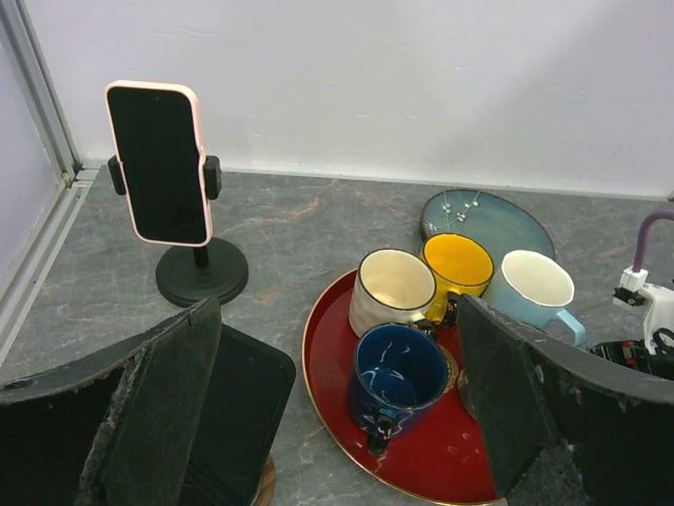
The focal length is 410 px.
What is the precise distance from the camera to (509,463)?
4.07 inches

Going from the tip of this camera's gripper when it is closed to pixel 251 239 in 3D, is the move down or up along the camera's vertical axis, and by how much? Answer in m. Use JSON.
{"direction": "up", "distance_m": 0.040}

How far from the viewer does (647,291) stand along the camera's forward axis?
391 mm

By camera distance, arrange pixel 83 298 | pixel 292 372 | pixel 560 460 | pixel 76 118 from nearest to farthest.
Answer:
pixel 560 460 < pixel 292 372 < pixel 83 298 < pixel 76 118

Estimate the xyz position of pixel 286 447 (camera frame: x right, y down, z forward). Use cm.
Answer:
(-5.4, 18.7, 39.9)

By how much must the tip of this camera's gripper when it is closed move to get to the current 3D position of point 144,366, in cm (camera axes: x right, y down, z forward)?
(-4.3, 0.7, -5.6)

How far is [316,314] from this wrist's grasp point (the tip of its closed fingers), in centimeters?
34.6

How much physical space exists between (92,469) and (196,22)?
0.616 metres

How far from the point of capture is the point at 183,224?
0.396m

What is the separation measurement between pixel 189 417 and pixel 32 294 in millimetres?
470

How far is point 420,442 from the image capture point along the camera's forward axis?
418 millimetres

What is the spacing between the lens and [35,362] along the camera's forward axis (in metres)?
0.418

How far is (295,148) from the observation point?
0.705 meters

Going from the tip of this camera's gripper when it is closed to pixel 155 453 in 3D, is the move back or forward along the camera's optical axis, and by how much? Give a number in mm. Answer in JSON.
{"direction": "back", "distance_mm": 52}

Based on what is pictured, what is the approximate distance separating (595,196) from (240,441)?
81.8 cm

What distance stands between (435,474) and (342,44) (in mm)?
561

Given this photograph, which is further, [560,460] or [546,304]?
[546,304]

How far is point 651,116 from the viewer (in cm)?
73.8

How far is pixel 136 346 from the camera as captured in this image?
9.7 cm

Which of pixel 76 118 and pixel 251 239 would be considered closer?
pixel 251 239

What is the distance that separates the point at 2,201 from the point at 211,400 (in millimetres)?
458

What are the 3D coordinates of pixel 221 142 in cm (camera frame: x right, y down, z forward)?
(-20.1, -18.6, 68.2)

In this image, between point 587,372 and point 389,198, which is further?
point 389,198

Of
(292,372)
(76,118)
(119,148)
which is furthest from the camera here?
(76,118)

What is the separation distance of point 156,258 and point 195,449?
1.023 feet

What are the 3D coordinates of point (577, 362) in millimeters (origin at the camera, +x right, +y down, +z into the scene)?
(49, 22, 85)

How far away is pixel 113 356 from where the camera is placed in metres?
0.092
